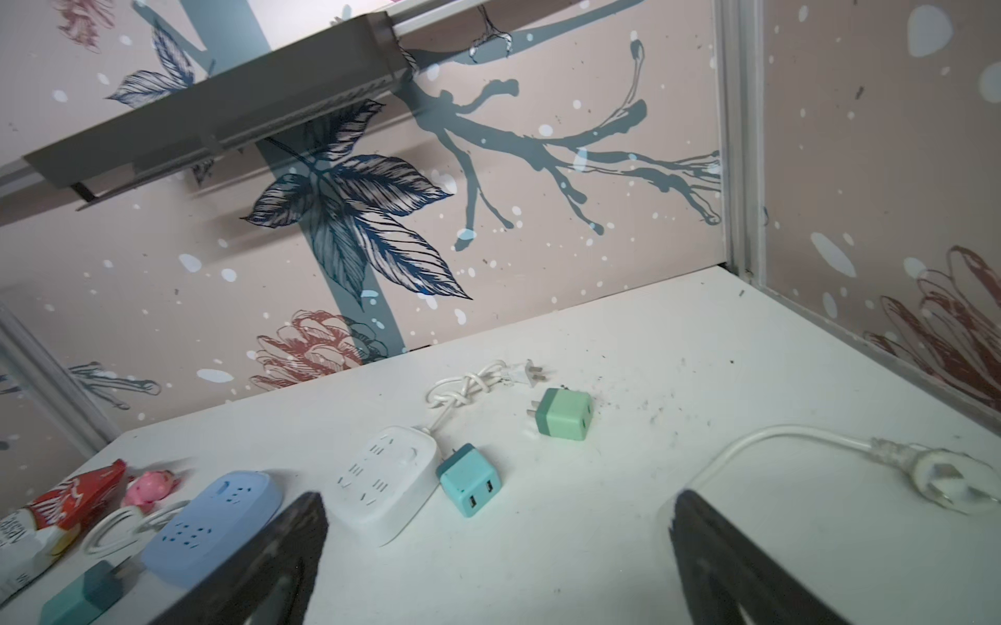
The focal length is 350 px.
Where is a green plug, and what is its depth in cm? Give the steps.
Pixel: (561, 413)
Endpoints: (535, 408), (591, 418)
Size in the image = sqrt((591 - 535)**2 + (418 - 408)**2) = 57 px
Real size ~ 5.4 cm
Distance from the camera = focal length * real size / size in the image = 350 * 5.4 / 57 = 33.2 cm
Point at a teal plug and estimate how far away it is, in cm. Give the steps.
Pixel: (467, 476)
Endpoints: (449, 457), (487, 501)
Size in the image = sqrt((487 - 449)**2 + (501 - 457)**2) = 58 px
Real size ~ 4.9 cm
Distance from the camera = focal length * real size / size in the image = 350 * 4.9 / 58 = 29.6 cm
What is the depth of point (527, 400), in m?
0.403
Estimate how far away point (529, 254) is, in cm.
57.6
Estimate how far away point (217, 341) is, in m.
0.637
